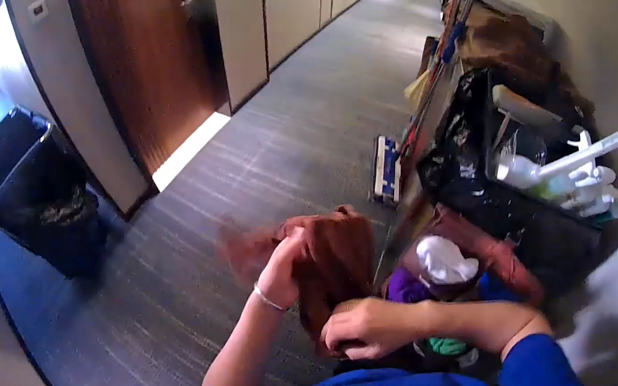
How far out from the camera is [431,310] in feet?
0.995

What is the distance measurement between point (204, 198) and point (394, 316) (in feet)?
4.837

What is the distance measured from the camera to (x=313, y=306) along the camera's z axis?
14.11 inches

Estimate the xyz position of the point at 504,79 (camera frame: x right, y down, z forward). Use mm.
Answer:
(422, -222, 442)

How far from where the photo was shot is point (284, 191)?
1.663m

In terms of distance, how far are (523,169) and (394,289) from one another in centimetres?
45.9

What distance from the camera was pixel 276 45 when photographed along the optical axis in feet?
7.301

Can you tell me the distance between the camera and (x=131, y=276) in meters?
1.257

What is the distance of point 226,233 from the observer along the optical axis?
4.770 ft

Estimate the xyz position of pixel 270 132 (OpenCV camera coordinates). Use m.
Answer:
(-0.278, -0.430, 1.935)

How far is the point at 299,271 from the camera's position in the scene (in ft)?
1.207

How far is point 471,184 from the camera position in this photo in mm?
438

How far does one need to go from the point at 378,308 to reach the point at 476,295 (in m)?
0.362

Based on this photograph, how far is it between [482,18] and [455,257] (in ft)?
2.236

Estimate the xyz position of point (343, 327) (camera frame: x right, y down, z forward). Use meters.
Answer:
(0.044, 0.164, 0.307)

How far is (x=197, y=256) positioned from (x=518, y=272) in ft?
4.606

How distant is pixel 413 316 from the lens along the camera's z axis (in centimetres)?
29.7
